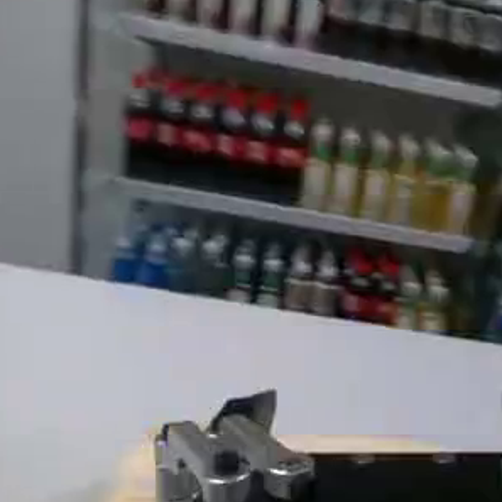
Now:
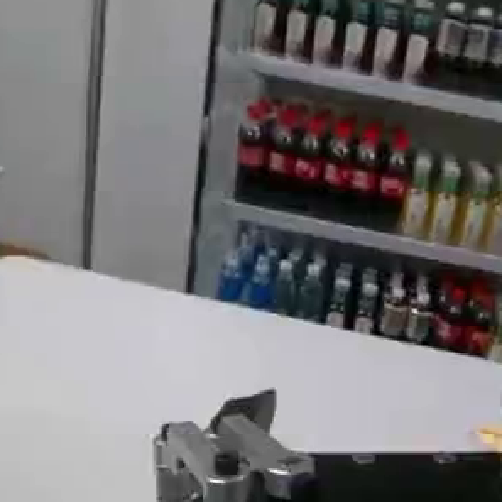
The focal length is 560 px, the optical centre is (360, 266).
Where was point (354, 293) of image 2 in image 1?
[258, 269]
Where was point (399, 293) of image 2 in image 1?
[304, 267]
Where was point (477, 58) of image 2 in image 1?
[372, 23]
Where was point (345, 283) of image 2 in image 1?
[246, 259]
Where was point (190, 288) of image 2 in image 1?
[78, 270]
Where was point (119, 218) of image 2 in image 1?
[1, 201]
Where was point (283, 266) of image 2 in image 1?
[181, 244]
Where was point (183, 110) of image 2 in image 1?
[67, 81]
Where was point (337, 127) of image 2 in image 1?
[230, 96]
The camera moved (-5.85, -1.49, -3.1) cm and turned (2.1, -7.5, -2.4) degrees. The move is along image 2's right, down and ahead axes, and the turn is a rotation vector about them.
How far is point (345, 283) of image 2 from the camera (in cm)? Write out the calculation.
In image 1: (246, 259)
Lens distortion: small
Corrected for the turn = (246, 259) rotated by (-2.1, 7.5, 2.4) degrees = (321, 276)
Parallax in x = 321 - 345 = -24 px
Pixels from centre = 321 - 360 = -39 px
Depth = (focal length * move right - pixels from centre * move ahead) / parallax = (560 * (-5.85) - (-39) * (-3.1)) / (-24) = (-3276 - 120.9) / (-24) = -3396.9 / (-24) = 141.5 cm
